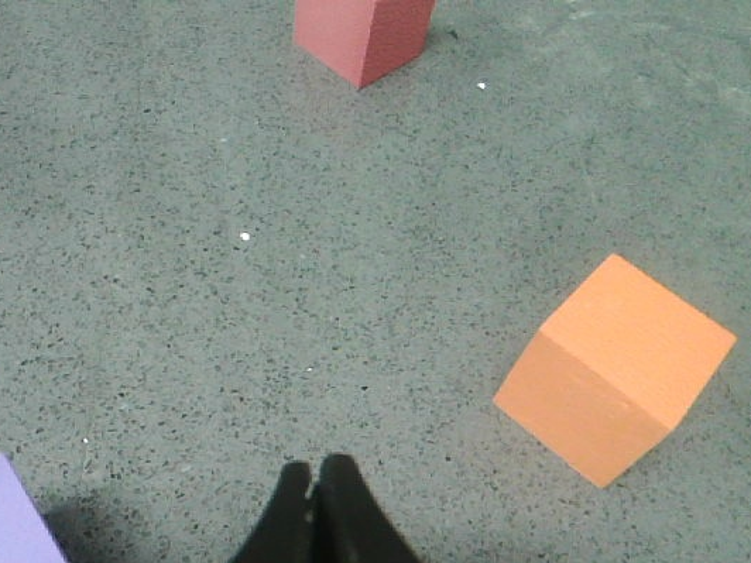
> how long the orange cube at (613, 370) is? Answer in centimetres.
8.3 centimetres.
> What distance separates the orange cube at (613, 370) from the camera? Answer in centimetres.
26.7 centimetres.
